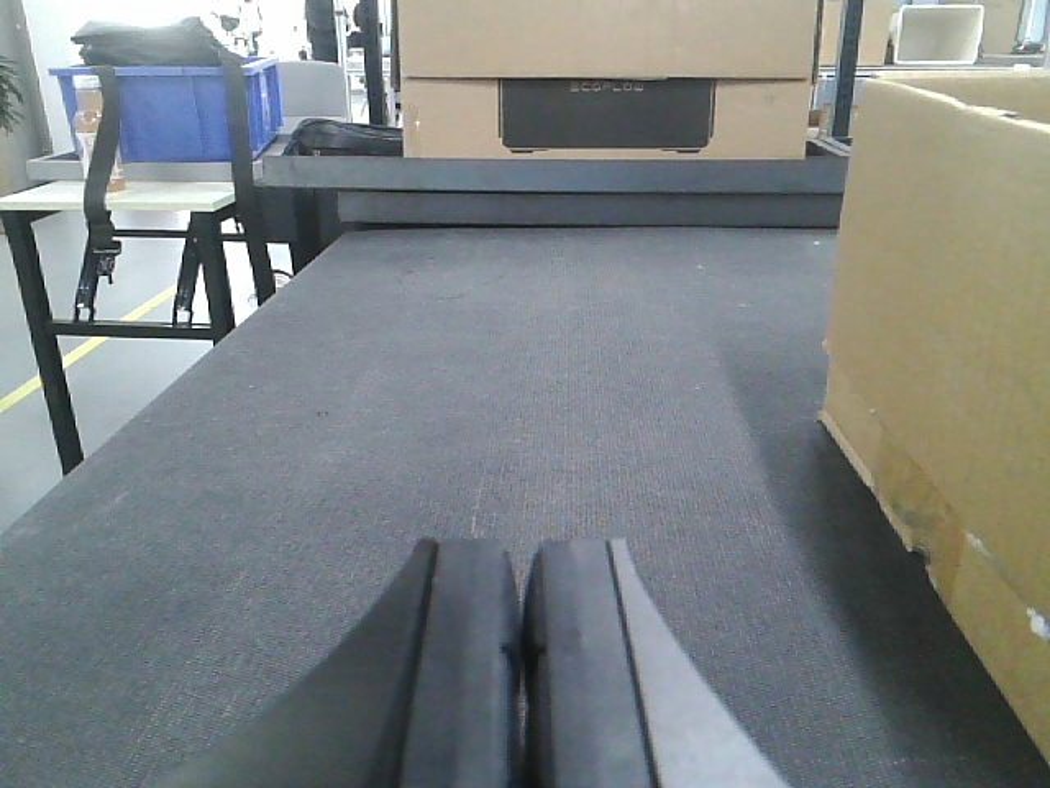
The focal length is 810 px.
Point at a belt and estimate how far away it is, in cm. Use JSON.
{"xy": [493, 394], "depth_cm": 55.9}
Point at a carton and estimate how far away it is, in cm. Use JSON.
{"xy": [944, 314], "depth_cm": 33.4}
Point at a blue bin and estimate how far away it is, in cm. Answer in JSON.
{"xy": [164, 105], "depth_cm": 152.4}
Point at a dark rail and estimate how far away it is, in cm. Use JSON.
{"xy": [560, 171], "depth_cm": 101.0}
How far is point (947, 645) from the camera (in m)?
0.33
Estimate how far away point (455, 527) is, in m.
0.41
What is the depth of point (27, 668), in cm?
32.0
